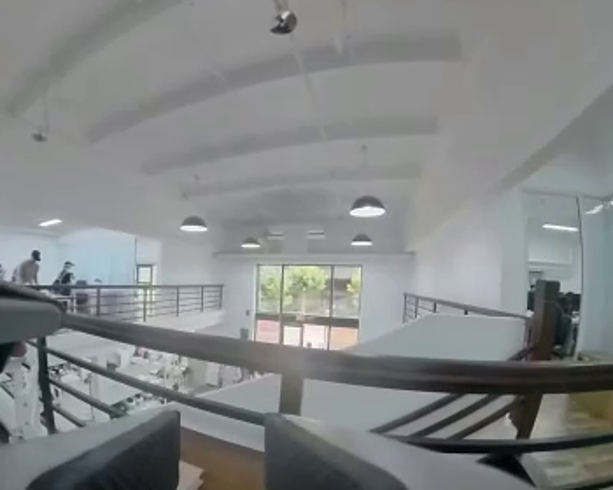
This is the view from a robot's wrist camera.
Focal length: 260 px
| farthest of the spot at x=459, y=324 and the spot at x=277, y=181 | The spot at x=277, y=181 |
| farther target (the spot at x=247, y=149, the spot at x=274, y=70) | The spot at x=247, y=149 |
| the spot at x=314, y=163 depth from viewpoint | 5.7 meters |
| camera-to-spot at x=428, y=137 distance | 4.6 meters |
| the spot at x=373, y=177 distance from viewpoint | 5.8 meters |
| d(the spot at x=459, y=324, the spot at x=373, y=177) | 4.3 meters |
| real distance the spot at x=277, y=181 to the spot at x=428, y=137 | 3.1 meters |
